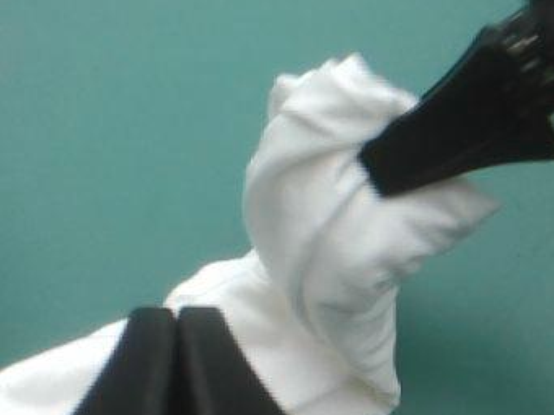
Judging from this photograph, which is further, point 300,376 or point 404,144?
point 300,376

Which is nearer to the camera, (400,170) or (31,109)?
(400,170)

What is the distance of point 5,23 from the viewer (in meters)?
0.590

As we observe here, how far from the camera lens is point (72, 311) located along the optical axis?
0.498 meters

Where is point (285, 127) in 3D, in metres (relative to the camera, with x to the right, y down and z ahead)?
(0.004, -0.035, 0.358)

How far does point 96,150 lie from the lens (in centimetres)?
54.9

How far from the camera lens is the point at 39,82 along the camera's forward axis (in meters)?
0.570

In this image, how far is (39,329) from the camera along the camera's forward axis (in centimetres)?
49.2

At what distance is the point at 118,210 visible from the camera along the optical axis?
1.740 ft

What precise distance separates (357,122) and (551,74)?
0.077m

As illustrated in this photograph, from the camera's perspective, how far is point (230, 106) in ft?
1.874

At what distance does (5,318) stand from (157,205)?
12.1 cm

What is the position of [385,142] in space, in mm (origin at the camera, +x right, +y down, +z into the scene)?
(45, -28, 346)

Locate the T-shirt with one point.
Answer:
[312, 292]

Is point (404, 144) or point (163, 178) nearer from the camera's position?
point (404, 144)

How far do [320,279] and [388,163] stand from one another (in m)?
0.066

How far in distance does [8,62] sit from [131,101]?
0.327 ft

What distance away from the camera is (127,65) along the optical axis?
581 mm
